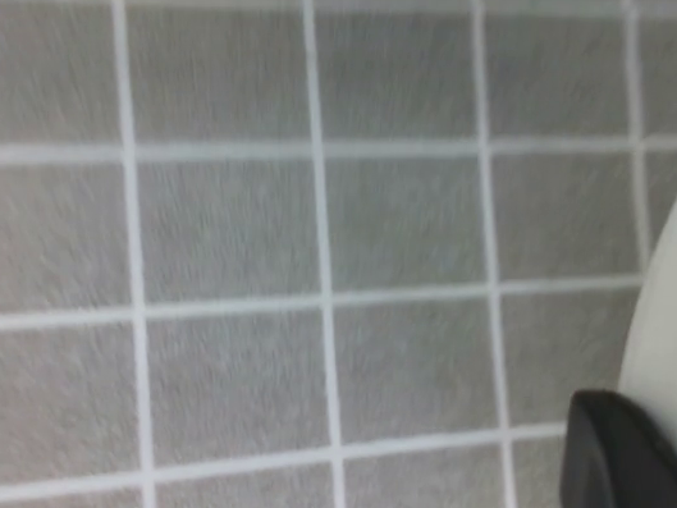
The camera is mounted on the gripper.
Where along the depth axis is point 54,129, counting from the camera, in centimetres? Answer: 19.0
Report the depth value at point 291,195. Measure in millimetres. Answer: 202
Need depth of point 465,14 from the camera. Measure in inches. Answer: 8.5
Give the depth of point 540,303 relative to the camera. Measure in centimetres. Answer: 21.6
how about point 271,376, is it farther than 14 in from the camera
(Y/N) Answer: N
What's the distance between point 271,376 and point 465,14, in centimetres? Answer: 11.2
